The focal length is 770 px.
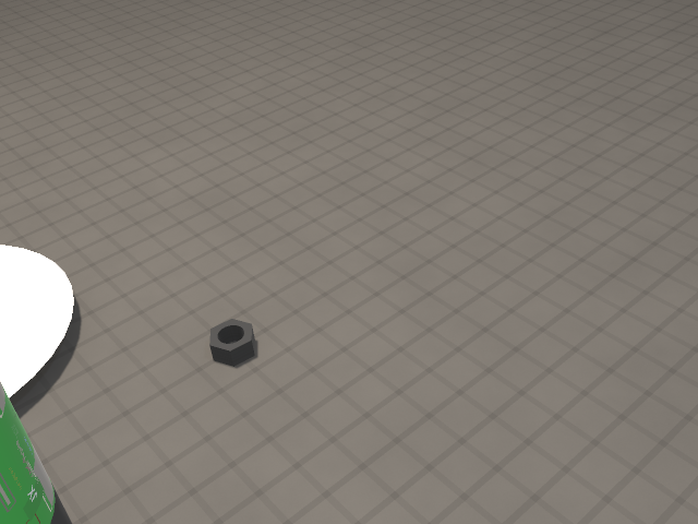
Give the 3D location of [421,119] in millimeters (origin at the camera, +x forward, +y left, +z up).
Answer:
(708, -67, 131)

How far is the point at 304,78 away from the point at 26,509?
0.563 meters

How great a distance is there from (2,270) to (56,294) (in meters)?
0.060

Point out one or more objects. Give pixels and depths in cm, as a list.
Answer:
- nut (233, 349): 46.6 cm

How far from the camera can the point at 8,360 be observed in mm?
481

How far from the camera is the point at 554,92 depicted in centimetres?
73.2

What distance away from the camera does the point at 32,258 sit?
21.74 inches

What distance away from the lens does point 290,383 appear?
0.458m

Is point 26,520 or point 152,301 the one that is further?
point 152,301

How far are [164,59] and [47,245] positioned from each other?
13.67 inches

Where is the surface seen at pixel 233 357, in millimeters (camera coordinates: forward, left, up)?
(469, 70, -58)

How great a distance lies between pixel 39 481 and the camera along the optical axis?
1.117 feet

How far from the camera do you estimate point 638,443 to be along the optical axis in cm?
40.4

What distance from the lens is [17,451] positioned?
1.056ft

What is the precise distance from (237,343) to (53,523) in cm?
15.2

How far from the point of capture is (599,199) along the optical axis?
0.586m
